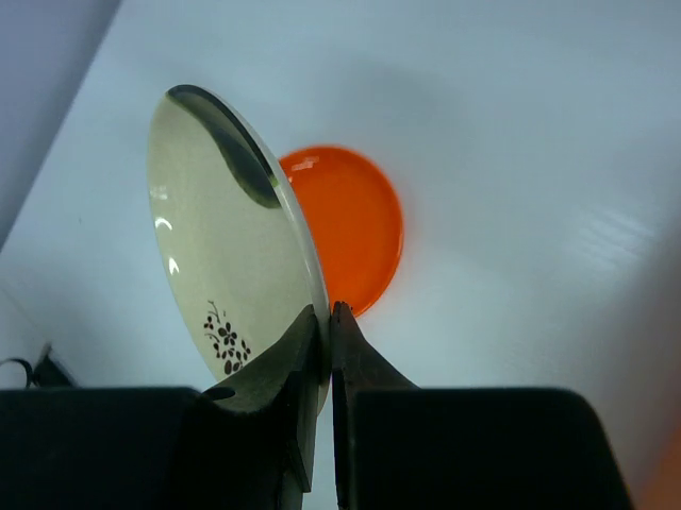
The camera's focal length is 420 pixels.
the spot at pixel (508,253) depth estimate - 30.6cm
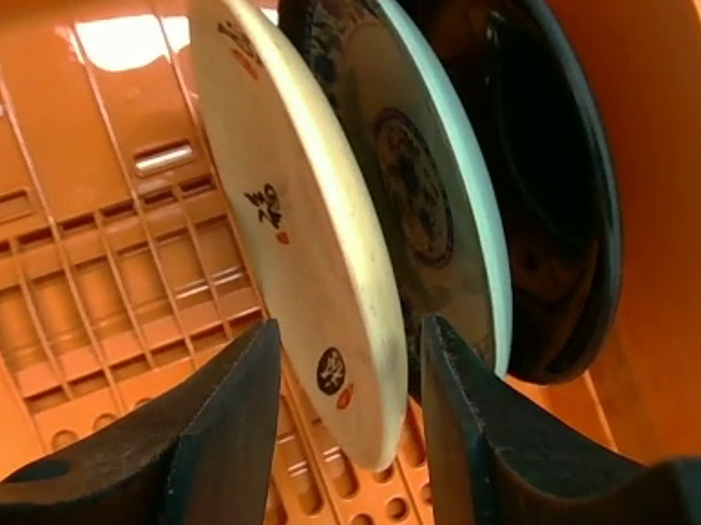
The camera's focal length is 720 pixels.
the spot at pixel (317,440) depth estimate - 28.8cm
